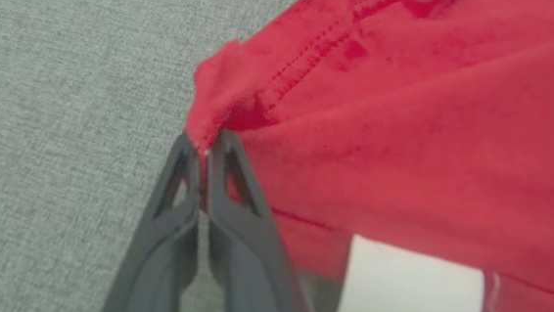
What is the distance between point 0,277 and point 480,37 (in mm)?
165

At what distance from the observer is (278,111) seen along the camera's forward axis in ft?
0.47

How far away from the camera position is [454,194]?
0.13 metres

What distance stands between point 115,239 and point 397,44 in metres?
0.11

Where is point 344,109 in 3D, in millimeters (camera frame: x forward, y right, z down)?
(142, 19, -14)

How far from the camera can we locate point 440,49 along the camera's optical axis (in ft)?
0.55

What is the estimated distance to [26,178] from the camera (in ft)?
0.41

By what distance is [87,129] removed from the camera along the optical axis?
13.6cm

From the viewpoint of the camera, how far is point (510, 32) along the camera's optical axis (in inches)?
6.82

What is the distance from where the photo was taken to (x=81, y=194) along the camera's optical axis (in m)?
0.13

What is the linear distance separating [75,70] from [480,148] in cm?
12.4

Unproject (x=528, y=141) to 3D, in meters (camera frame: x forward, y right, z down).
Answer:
(0.144, 0.069, -0.004)

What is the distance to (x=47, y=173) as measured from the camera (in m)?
0.13

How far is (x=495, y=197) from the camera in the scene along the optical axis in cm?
13.3

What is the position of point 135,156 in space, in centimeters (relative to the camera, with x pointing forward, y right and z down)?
(13.4, -4.1, 0.0)
